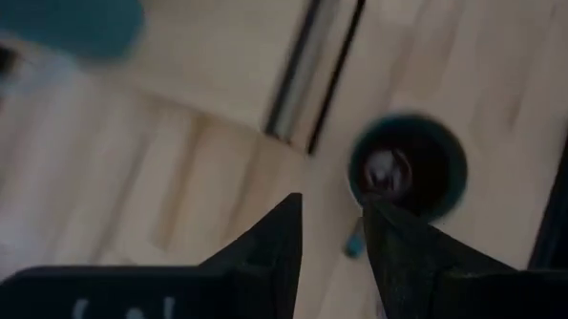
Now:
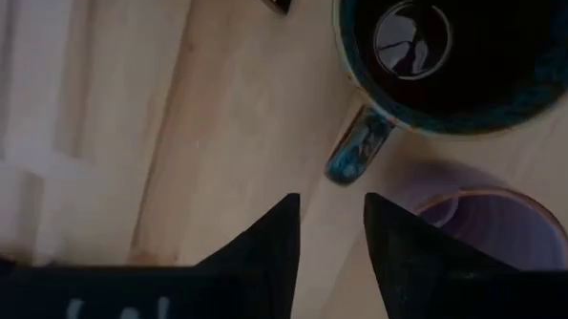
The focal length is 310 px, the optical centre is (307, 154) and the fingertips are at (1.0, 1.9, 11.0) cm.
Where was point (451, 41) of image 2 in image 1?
[411, 172]
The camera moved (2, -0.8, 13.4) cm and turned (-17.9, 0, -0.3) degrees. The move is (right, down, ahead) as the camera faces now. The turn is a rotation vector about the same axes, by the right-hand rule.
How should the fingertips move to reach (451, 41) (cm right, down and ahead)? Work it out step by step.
In image 1: (411, 172)
Lens distortion: small
Without the rotation = (411, 172) rotated by (17.9, 0, 0.3) degrees = (414, 74)
Shift in x = 414 − 451 = -37 px
Pixels from centre = 414 − 307 = 107 px
Depth = (focal length × move right − pixels from centre × move ahead) ÷ shift = (310 × 2 − 107 × 13.4) ÷ (-37) = (620 − 1433.8) ÷ (-37) = -813.8 ÷ (-37) = 22.0 cm
Right of the camera = (x − centre x) × depth ÷ focal length = (451 − 307) × 22.0 ÷ 310 = 10.2 cm
Down from the camera = (y − centre y) × depth ÷ focal length = (41 − 154) × 22.0 ÷ 310 = -8.0 cm
Offset = (right, down, depth) − fingertips = (10.2, -8.0, 22.0) − (1.0, 1.9, 11.0) = (9.2, -9.9, 11.0) cm
If I closed now, would that point be between the fingertips? no
